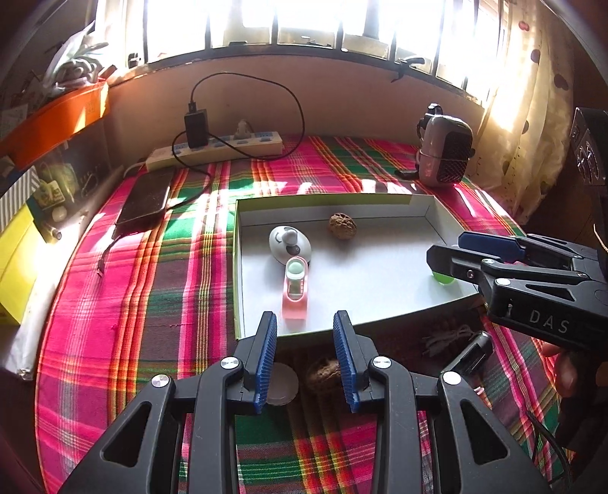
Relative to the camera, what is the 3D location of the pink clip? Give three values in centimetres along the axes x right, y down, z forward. (-0.7, 2.4, 17.1)
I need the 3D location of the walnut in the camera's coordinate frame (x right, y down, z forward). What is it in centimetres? (3.7, -3.2, 22.1)
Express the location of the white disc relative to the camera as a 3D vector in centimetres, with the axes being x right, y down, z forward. (-1.3, 7.5, 12.6)
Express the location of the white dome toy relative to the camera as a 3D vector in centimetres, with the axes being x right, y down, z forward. (-1.2, -1.3, 20.0)
